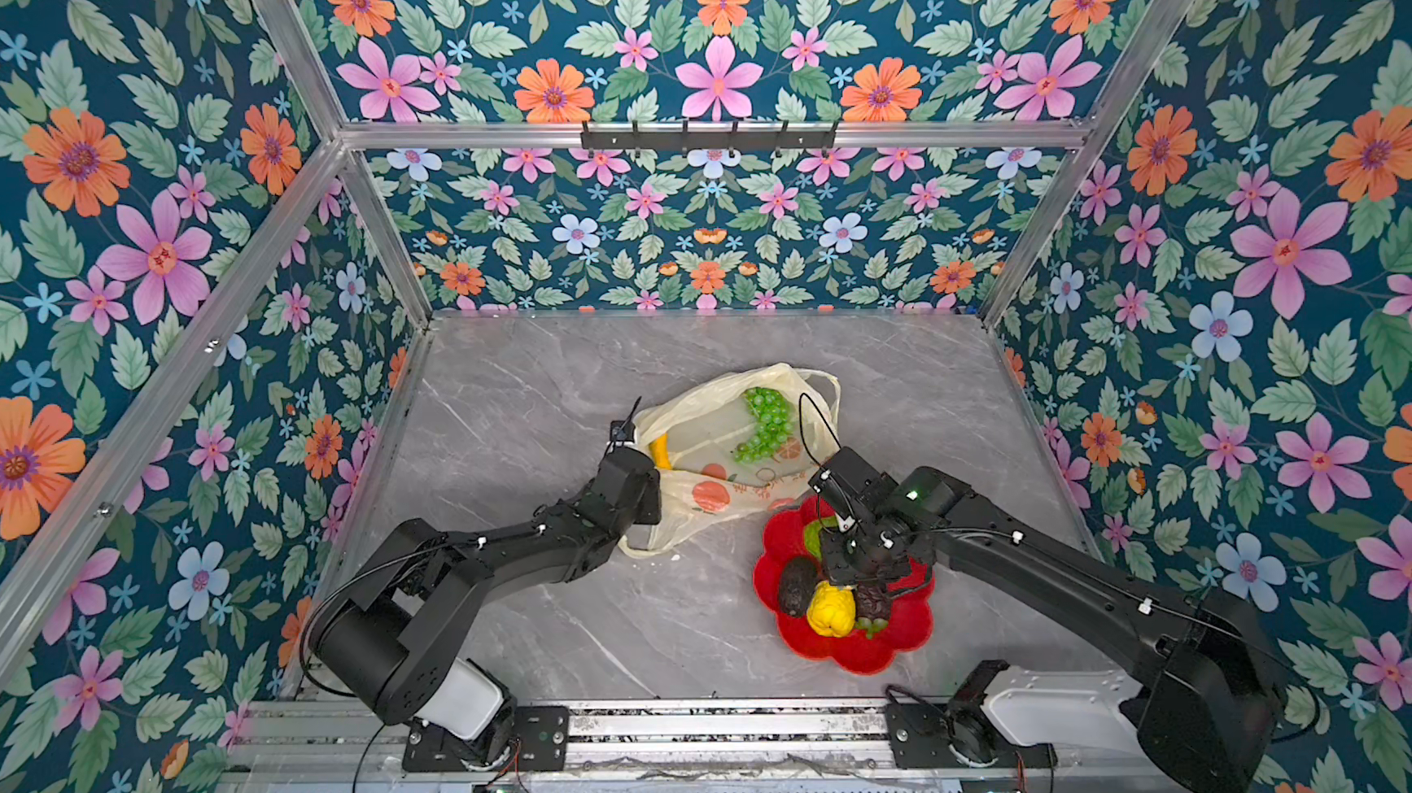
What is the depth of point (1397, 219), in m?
0.566
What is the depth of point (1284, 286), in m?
0.673
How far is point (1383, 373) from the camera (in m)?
0.580
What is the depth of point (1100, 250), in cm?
96.0
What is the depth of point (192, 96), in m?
0.697
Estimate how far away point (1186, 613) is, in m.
0.433
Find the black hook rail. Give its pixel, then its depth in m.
(683, 141), 0.937 m
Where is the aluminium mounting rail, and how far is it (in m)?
(657, 747), 0.757 m
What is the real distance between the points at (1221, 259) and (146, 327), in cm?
126.1
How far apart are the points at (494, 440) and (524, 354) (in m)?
0.203
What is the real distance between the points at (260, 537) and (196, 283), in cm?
34.8
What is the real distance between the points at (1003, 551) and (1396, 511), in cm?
41.3
